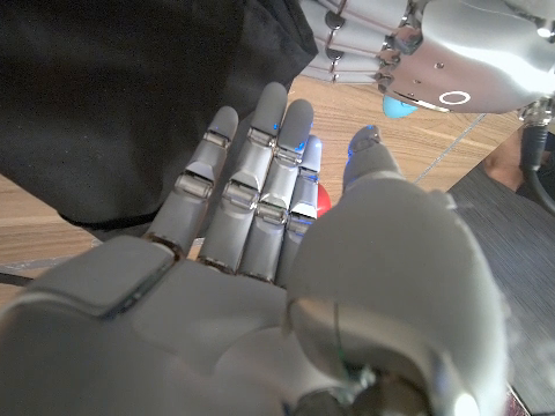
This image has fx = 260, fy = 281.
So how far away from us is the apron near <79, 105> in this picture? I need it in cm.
About 19.8 centimetres.
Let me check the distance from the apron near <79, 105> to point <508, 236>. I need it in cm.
About 213.4 centimetres.
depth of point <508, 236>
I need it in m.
About 1.596 metres.
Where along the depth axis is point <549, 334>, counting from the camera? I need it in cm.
About 143.8 centimetres.
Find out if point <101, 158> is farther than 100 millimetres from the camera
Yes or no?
Yes.
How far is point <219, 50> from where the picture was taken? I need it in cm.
About 20.6 centimetres.
